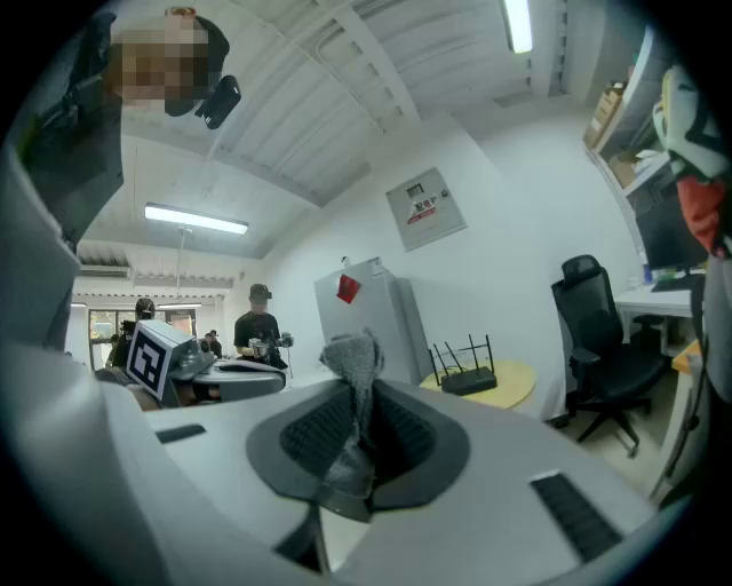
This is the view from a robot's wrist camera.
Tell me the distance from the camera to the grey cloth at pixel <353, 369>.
0.10 meters

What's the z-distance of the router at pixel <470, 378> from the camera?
0.70 meters

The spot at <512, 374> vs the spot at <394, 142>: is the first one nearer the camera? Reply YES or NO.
YES

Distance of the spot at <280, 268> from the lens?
2.72 meters

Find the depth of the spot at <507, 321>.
0.92 meters

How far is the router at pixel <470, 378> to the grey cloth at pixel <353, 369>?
0.87 meters

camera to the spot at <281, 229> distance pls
2.69 meters

